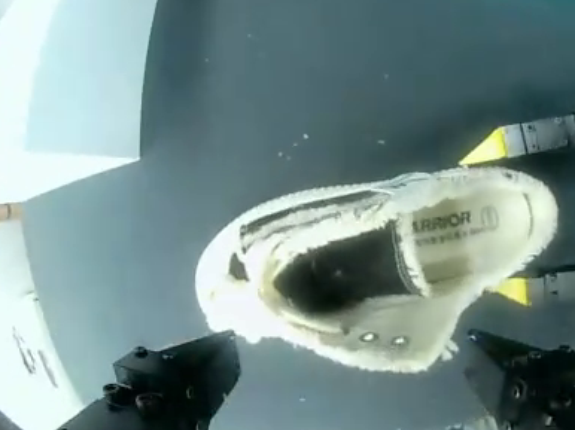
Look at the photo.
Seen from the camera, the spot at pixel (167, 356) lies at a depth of 8 cm.
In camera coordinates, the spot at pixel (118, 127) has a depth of 27 cm.
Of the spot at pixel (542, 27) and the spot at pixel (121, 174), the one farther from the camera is the spot at pixel (121, 174).
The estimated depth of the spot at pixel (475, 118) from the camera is 20 cm.
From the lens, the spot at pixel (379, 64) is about 22 cm away.
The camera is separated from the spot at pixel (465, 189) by 16 cm.
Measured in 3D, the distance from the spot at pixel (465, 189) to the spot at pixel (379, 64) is 13 cm.
